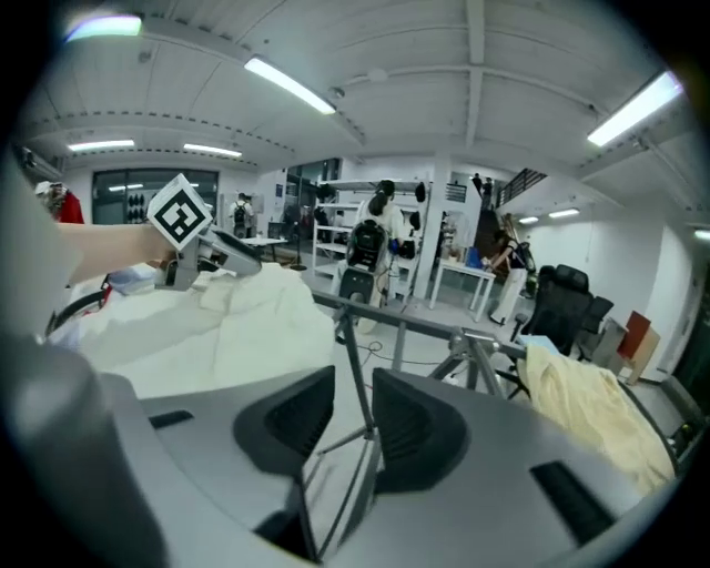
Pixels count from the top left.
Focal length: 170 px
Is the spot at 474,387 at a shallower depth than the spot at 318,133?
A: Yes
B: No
A
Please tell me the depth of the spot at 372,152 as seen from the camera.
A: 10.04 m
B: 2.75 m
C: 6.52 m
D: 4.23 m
B
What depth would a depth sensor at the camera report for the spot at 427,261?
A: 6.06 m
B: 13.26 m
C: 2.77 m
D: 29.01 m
C
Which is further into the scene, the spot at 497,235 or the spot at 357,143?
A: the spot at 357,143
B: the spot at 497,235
A
